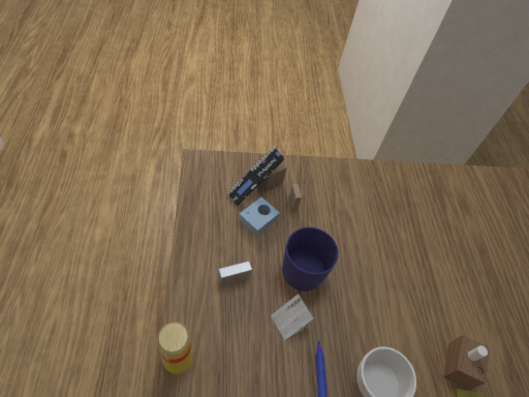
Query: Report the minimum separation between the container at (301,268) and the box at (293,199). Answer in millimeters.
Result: 103
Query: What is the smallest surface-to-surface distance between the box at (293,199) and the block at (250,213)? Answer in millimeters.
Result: 39
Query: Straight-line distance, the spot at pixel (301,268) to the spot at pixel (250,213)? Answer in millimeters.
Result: 171
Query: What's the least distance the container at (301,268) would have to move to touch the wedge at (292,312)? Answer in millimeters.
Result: 27
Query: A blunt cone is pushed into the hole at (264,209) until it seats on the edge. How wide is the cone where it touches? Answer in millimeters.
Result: 30
